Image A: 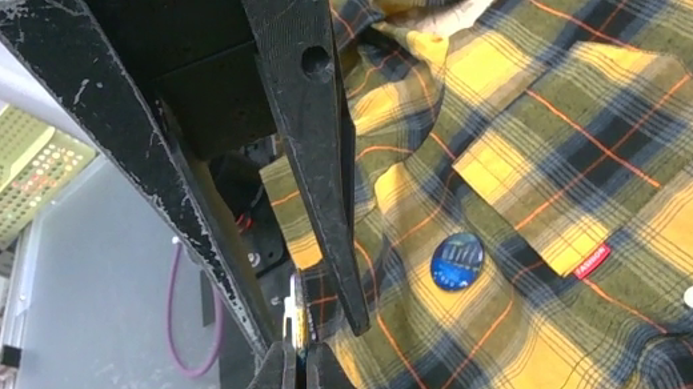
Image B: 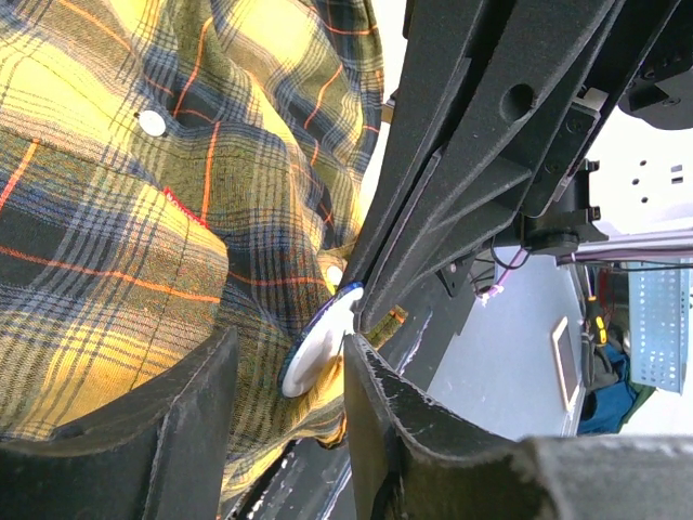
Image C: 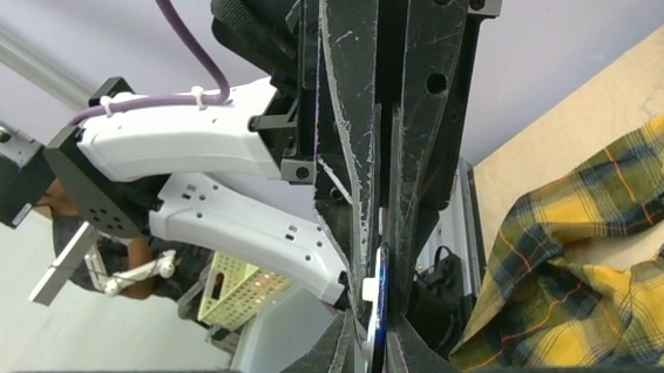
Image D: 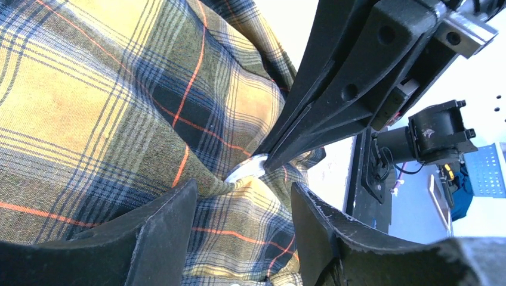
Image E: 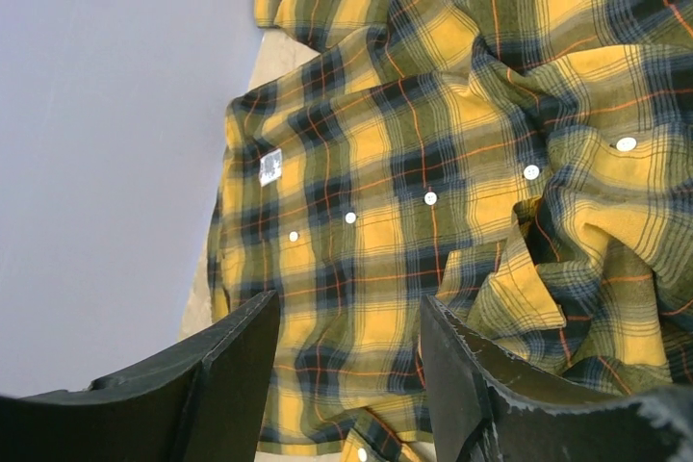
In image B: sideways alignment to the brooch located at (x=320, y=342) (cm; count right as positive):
+0.9
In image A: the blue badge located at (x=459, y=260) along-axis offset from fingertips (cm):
19.1
